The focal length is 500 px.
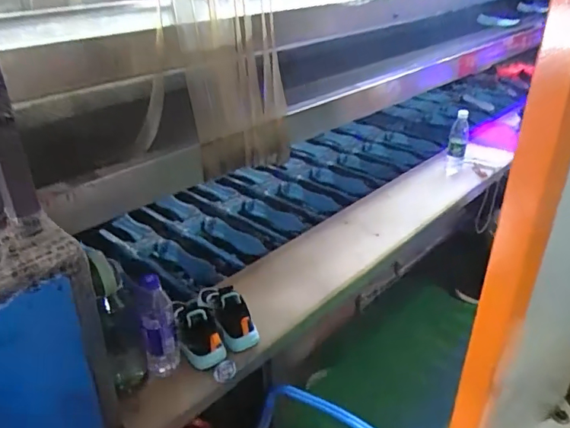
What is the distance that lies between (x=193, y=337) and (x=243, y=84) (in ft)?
2.561

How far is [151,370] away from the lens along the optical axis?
997 millimetres

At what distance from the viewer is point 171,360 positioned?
105.0 centimetres

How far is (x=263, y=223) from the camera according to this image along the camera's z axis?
5.751 ft

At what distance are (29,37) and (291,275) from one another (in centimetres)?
87.7

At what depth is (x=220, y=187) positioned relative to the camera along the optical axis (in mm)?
1855

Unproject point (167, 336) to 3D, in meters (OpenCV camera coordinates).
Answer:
(-0.231, 0.243, 0.978)

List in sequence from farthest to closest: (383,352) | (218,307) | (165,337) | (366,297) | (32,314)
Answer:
(383,352) > (366,297) > (218,307) > (165,337) > (32,314)

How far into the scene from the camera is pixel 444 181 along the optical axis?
1.789 meters

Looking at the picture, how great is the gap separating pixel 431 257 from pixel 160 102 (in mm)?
1277

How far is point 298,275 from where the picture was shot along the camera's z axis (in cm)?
129.6

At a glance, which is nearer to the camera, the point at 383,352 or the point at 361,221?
the point at 361,221

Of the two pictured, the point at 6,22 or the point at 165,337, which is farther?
the point at 6,22

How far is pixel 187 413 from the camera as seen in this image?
0.993 meters

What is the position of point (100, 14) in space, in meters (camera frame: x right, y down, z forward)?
(-0.536, -0.578, 1.414)

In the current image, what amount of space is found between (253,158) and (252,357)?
1.561 ft

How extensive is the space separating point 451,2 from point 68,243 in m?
2.027

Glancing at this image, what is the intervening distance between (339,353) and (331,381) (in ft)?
0.381

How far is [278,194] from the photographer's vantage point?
187.9 centimetres

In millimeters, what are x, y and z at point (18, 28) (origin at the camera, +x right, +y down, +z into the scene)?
(-643, -447, 1174)

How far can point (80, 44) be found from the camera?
91.9 cm

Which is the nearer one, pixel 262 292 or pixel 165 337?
pixel 165 337

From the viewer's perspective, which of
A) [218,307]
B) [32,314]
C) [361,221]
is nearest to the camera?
[32,314]
